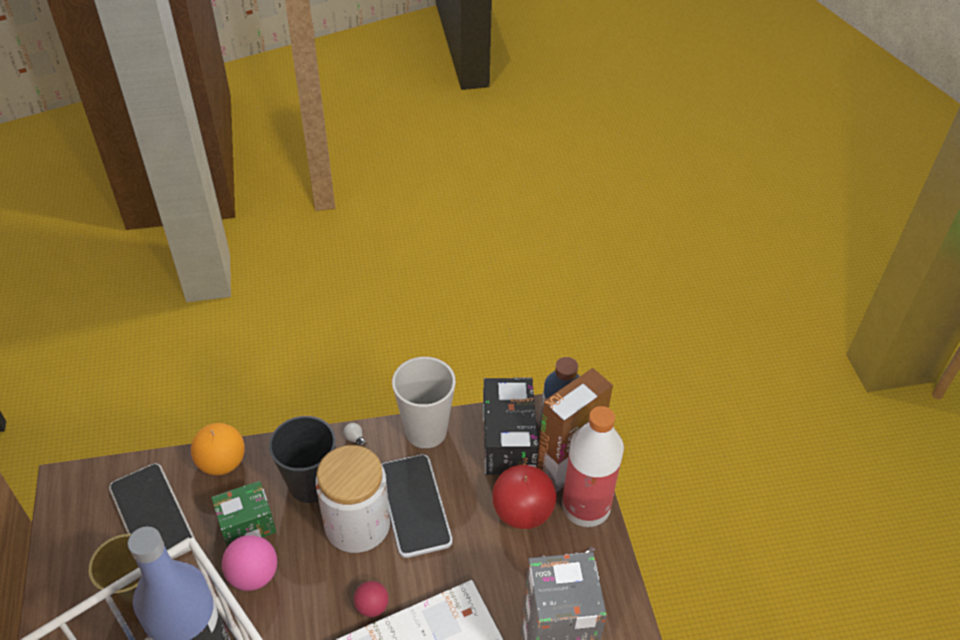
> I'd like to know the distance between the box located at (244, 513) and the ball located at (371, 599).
around 0.7ft
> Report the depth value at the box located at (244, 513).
around 4.1ft
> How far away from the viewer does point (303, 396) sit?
around 8.6ft
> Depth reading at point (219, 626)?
around 3.6ft
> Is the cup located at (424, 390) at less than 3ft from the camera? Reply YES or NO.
NO
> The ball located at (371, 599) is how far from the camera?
around 3.9ft
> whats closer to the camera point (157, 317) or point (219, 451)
point (219, 451)
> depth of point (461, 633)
around 3.9ft
